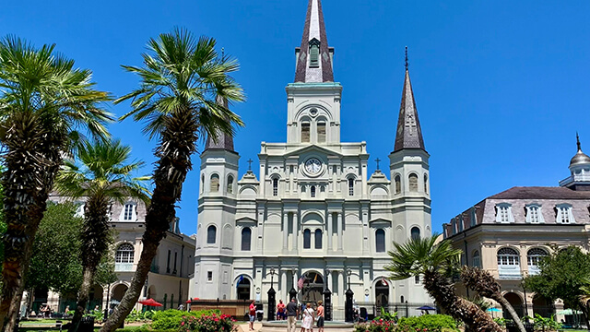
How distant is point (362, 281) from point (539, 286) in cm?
1597

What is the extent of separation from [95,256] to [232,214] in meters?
30.9

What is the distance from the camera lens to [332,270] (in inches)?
1948

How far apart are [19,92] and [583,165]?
5904cm

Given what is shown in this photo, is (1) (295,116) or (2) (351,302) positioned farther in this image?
(1) (295,116)

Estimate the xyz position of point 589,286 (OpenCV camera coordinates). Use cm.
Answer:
(1368, 559, 2470)

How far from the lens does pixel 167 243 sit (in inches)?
2117

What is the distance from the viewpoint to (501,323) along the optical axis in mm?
33656

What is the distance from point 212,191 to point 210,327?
101 feet

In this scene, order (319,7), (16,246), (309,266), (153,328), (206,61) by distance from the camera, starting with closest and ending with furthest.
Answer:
(16,246) < (206,61) < (153,328) < (309,266) < (319,7)

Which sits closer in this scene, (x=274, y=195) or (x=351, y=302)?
(x=351, y=302)

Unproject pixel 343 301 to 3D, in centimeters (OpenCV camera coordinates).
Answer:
(443, 1238, 4872)

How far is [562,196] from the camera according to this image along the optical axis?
4781cm

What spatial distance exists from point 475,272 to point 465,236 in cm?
3464

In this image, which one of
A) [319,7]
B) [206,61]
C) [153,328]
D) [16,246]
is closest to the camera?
[16,246]

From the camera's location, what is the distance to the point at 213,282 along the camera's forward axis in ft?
159

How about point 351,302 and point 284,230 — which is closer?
point 351,302

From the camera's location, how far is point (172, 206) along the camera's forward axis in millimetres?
15773

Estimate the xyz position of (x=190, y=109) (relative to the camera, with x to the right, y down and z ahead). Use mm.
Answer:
(-3219, -1744, 16359)

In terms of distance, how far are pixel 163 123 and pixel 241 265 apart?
35.5 m

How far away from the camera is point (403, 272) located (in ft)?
51.6

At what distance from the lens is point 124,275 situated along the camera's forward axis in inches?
1855

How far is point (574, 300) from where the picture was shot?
33531 millimetres
